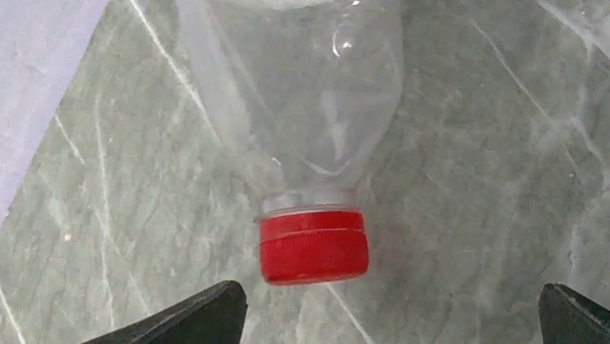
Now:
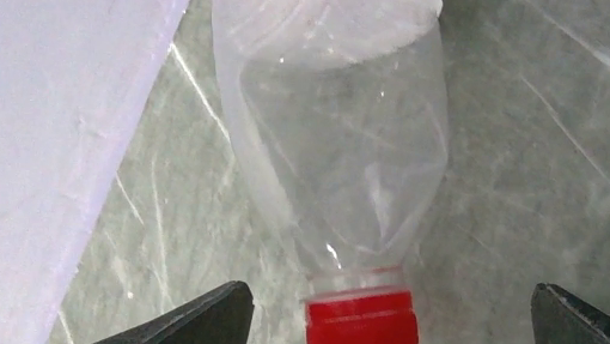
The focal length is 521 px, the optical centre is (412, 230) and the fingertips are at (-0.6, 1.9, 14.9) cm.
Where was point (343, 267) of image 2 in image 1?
[298, 185]
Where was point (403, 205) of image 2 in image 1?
[359, 131]
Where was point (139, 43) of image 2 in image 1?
out of view
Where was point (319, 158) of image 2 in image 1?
[281, 79]
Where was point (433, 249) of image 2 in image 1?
[384, 184]
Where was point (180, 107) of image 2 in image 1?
[127, 44]
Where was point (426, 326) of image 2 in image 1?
[376, 256]
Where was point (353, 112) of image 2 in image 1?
[315, 44]
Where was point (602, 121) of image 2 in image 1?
[544, 64]
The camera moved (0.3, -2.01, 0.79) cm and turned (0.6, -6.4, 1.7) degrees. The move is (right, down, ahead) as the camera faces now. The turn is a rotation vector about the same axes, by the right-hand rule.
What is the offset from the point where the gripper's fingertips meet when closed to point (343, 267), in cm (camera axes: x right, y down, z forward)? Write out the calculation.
Match in image 1: (298, 185)
Lens distortion: small
Without the rotation = (298, 185) rotated by (-0.6, 6.4, -1.7) degrees = (357, 194)
Shift in y = 194 - 267 = -73 px
Pixels from centre = 194 - 230 = -36 px
Depth = (focal length * move down - pixels from centre * move ahead) / shift = (521 * (-2.01) - (-36) * 0.79) / (-73) = (-1047.21 - (-28.44)) / (-73) = -1018.77 / (-73) = 14.0 cm
Right of the camera = (x - centre x) * depth / focal length = (343 - 412) * 14.0 / 521 = -1.9 cm
Down from the camera = (y - centre y) * depth / focal length = (267 - 230) * 14.0 / 521 = 1.0 cm
From the fingertips = (right, down, depth) - fingertips = (-1.9, 1.0, 14.0) - (-0.6, 1.9, 14.9) = (-1.3, -0.9, -0.9) cm
If I closed now, would that point be between the fingertips? maybe
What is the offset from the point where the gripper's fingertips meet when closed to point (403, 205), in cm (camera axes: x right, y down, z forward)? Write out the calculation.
Match in image 1: (359, 131)
Lens distortion: small
Without the rotation = (359, 131) rotated by (-0.6, 6.4, -1.7) degrees = (415, 138)
Shift in y = 138 - 205 = -67 px
Pixels from centre = 138 - 230 = -92 px
Depth = (focal length * move down - pixels from centre * move ahead) / shift = (521 * (-2.01) - (-92) * 0.79) / (-67) = (-1047.21 - (-72.68)) / (-67) = -974.53 / (-67) = 14.5 cm
Right of the camera = (x - centre x) * depth / focal length = (403 - 412) * 14.5 / 521 = -0.3 cm
Down from the camera = (y - centre y) * depth / focal length = (205 - 230) * 14.5 / 521 = -0.7 cm
From the fingertips = (right, down, depth) - fingertips = (-0.3, -0.7, 14.5) - (-0.6, 1.9, 14.9) = (0.3, -2.6, -0.4) cm
If I closed now, would that point be between the fingertips? no
